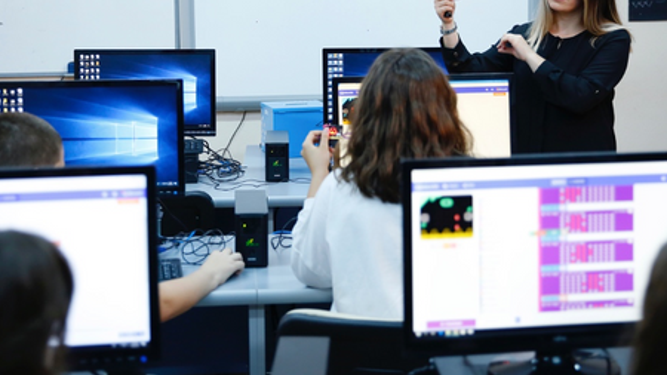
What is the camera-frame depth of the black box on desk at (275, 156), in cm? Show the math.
Edge pixels: (276, 130), (276, 182)
True size across the line of sight ≈ 21.3 cm
Size in pixels = 182 - 130 = 52 px
Focal length ≈ 740 px
Distance from the camera = focal length × true size / size in pixels = 740 × 21.3 / 52 = 303.1 cm
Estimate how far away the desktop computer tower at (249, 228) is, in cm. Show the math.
Edge pixels: (251, 188), (252, 267)
True size across the line of sight ≈ 21.6 cm
Size in pixels = √((252 - 251)² + (267 - 188)²) = 79 px
Distance from the camera = focal length × true size / size in pixels = 740 × 21.6 / 79 = 202.3 cm
